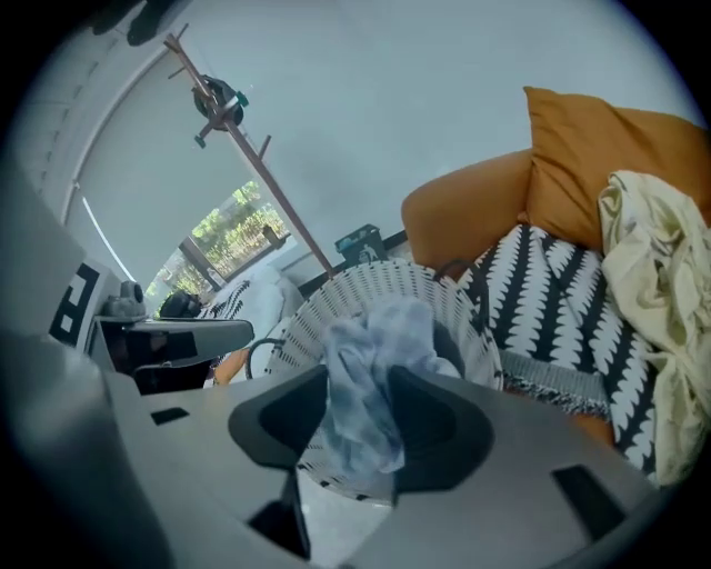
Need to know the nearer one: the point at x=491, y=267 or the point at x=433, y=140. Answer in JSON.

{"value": "point at x=491, y=267"}

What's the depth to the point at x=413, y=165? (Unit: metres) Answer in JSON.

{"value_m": 0.91}

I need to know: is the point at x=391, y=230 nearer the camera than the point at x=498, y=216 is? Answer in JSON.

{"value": false}

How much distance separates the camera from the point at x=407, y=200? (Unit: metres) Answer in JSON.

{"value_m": 0.29}

